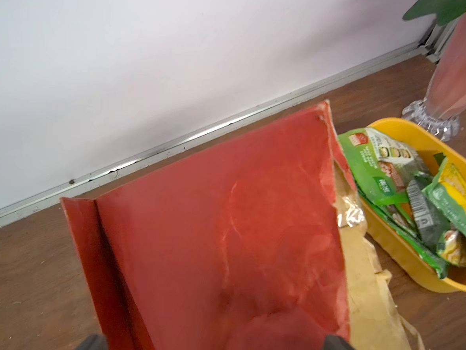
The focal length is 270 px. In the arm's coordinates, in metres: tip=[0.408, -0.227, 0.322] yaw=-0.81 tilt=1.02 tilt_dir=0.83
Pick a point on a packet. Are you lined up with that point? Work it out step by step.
Packet: pixel (447, 192)
Spot straight below the gripper: (237, 348)
Error right in the image ≈ 0.287 m
Error up in the image ≈ 0.160 m
Image right, in the arm's axes = (cos(yaw), sin(yaw)) = (cos(-0.81), sin(-0.81)) = (0.689, -0.724)
Image up, in the arm's axes = (-sin(yaw), cos(yaw)) = (0.724, 0.689)
Move = error right · image right + error up · image up = 0.287 · (0.689, -0.724) + 0.160 · (0.724, 0.689) = (0.314, -0.098) m
Goal = tip + move = (0.408, -0.227) + (0.314, -0.098) = (0.722, -0.325) m
Distance to move = √(0.314² + (-0.098)²) = 0.329 m
Lined up (within 0.02 m)? 0.329 ≥ 0.02, so no
